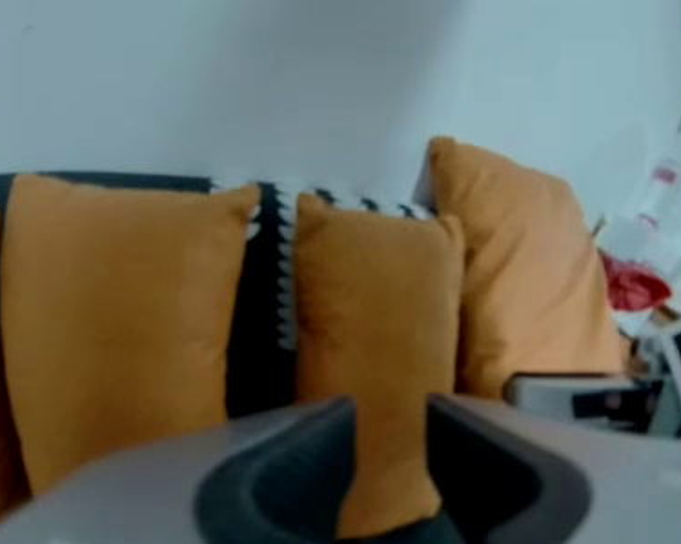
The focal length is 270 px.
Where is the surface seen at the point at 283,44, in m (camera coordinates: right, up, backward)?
(-0.062, 0.215, -0.217)

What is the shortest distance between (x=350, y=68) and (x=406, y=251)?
0.208 metres

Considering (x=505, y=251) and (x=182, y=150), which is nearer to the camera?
(x=182, y=150)

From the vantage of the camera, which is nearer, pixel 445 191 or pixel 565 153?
pixel 445 191

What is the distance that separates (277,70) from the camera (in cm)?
23.0

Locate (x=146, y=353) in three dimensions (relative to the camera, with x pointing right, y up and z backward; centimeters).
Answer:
(-10.6, -4.4, -13.4)

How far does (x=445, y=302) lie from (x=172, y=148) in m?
0.299

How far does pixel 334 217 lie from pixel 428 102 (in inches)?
8.63

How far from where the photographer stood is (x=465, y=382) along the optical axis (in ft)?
1.034

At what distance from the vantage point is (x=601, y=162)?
56.5 cm

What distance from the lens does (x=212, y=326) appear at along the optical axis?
165mm

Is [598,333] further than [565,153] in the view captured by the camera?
No

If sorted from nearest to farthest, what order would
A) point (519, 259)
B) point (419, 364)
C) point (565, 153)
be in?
point (419, 364) < point (519, 259) < point (565, 153)

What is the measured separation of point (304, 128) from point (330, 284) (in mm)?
175

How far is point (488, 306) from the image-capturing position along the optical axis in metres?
0.306

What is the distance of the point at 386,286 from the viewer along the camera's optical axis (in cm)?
22.6

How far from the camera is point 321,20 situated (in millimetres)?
213

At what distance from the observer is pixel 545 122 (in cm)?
38.7

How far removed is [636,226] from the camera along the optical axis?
0.718m

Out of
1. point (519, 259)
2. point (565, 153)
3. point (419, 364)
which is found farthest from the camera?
point (565, 153)

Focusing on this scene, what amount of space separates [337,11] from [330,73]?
0.211 feet

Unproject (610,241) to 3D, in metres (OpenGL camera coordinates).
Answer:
(1.159, 0.130, -0.837)

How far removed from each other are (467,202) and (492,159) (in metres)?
0.087
